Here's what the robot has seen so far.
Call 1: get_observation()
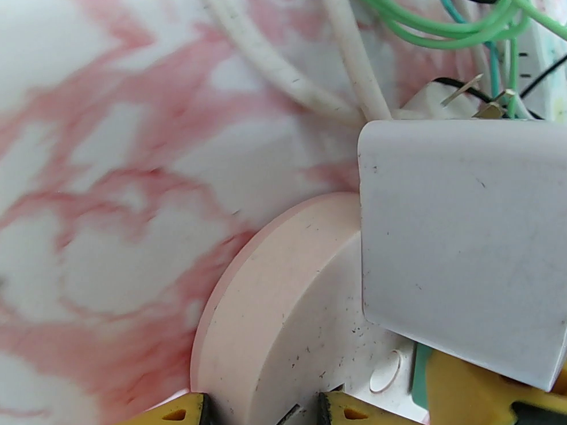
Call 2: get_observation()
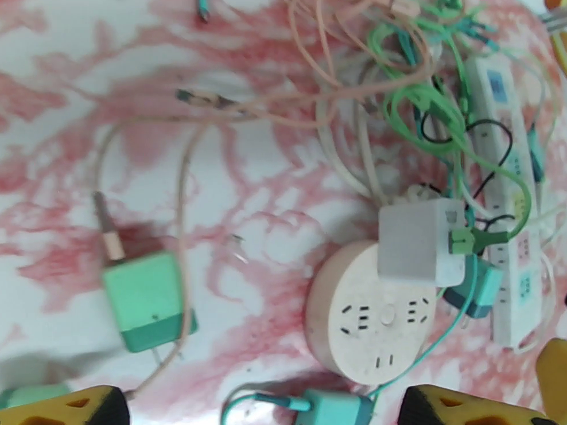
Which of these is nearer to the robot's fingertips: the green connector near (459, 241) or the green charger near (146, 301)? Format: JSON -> {"answer": "green charger"}
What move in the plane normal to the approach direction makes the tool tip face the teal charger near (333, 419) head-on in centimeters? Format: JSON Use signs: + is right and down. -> {"right_cm": 5.6, "down_cm": 13.7}
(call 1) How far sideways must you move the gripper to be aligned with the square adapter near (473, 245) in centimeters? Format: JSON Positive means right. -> {"right_cm": 4.3}
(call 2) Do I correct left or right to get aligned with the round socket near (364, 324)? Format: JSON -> {"answer": "right"}
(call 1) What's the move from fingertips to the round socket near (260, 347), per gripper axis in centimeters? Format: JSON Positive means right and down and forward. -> {"right_cm": 0.5, "down_cm": -2.0, "forward_cm": -0.1}
